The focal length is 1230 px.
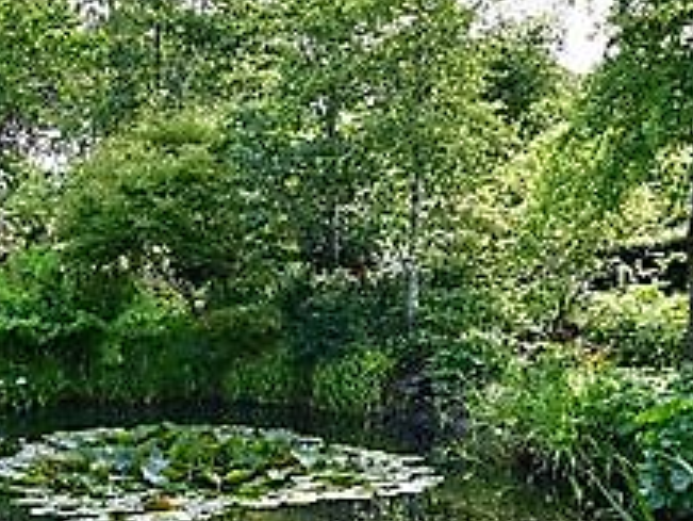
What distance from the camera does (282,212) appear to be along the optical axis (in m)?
12.6

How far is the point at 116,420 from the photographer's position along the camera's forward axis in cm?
1176

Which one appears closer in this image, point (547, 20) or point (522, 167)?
point (522, 167)

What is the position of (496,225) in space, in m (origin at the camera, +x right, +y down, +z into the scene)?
(1.49, -0.34, 12.22)

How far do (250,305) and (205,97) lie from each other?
15.7 feet

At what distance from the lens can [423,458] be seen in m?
9.52

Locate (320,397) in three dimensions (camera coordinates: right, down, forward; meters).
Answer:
(-0.25, 1.36, 12.17)

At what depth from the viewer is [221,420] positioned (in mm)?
11597

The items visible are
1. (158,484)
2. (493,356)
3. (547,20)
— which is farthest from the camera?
(547,20)

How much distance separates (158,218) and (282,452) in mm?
4386

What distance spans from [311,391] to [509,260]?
2382mm

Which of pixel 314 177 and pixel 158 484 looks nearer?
pixel 158 484

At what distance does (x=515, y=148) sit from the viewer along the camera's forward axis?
501 inches

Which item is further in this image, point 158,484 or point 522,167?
point 522,167

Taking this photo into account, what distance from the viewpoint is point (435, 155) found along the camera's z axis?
1178cm

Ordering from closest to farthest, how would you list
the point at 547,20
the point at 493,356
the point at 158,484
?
the point at 158,484, the point at 493,356, the point at 547,20

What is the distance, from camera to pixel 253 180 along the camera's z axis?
41.1 ft

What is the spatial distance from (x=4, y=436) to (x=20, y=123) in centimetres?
553

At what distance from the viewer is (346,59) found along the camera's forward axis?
11.9 meters

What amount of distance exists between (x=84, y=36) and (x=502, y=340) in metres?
6.36

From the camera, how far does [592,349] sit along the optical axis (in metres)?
11.3

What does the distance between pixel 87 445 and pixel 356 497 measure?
266 cm

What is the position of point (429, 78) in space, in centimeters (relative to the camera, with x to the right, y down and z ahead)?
(80, -174, 1186)
